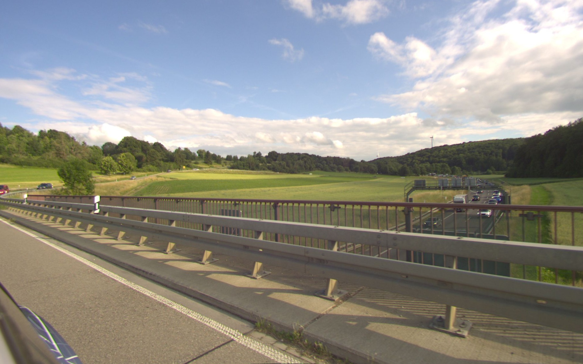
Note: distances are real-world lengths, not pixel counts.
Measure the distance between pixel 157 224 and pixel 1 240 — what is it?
503 centimetres

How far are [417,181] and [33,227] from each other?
50213 millimetres

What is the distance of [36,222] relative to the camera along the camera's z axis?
45.4ft

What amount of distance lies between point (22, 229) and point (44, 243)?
556 cm

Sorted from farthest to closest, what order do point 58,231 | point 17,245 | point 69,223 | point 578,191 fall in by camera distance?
point 578,191 > point 69,223 > point 58,231 > point 17,245

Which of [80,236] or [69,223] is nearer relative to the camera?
[80,236]

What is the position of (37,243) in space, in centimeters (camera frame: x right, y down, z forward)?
(-687, 168, 835)

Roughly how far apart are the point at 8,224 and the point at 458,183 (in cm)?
5154

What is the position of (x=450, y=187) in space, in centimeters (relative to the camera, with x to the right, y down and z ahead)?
(2532, 98, 4684)

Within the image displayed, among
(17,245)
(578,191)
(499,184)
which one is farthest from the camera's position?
(578,191)

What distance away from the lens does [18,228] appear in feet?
41.1

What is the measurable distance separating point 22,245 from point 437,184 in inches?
2015

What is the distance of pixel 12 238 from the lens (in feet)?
31.4

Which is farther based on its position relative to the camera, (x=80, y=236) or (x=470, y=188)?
(x=470, y=188)

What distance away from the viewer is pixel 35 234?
1060 cm

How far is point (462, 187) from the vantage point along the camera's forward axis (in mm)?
45825

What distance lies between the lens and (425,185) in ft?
164

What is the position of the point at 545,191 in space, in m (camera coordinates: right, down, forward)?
(65.73, 2.64, 77.14)

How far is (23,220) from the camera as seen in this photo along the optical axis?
1539cm

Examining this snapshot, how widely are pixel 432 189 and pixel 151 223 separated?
48.2 m

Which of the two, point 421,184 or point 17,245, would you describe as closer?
point 17,245

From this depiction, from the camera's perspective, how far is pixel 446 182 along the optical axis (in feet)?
158

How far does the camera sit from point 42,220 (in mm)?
14137
